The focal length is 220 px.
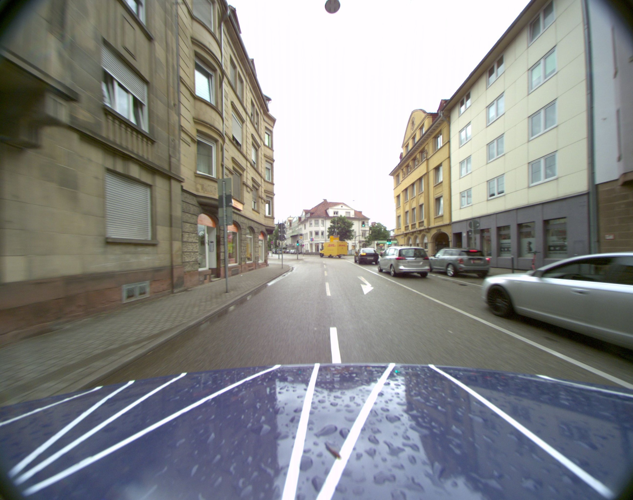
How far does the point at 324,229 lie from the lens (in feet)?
217

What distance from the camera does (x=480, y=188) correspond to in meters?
16.4

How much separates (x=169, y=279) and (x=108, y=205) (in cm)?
282

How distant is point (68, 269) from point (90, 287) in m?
0.63

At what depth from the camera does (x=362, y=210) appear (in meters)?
78.7

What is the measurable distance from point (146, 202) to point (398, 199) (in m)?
34.0

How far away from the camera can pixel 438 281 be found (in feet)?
36.3

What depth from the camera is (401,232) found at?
3355 centimetres

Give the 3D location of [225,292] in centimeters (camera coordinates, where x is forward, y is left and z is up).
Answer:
(794, 331, -144)

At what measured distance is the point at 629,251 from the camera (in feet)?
27.8

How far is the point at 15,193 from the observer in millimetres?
3651

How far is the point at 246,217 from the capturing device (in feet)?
49.5

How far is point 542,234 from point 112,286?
18.2m

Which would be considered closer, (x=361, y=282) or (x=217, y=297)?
(x=217, y=297)

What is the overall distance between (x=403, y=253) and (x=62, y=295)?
1141cm

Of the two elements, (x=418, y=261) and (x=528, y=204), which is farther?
(x=528, y=204)

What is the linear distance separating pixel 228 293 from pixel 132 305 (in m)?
2.84

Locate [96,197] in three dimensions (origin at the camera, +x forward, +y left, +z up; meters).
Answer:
(5.23, 5.20, 1.28)

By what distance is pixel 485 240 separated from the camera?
16.5 metres

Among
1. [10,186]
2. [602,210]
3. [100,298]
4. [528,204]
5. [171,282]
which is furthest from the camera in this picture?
[528,204]

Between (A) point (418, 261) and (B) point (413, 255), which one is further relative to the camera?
(B) point (413, 255)

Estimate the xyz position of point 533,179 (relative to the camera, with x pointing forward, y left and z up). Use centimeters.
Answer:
(1237, -1200, 409)

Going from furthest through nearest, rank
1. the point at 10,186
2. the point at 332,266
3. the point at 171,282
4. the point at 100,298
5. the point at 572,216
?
the point at 332,266, the point at 572,216, the point at 171,282, the point at 100,298, the point at 10,186
